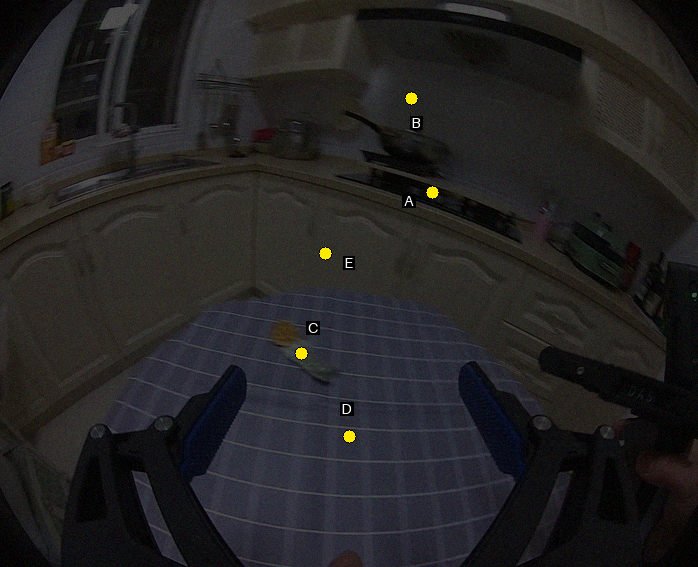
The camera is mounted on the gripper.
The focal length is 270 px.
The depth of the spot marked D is 249 mm.
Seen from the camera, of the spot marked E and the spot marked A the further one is the spot marked E.
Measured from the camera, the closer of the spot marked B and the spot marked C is the spot marked C.
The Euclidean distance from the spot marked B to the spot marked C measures 1431 mm.
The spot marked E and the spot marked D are 935 mm apart.
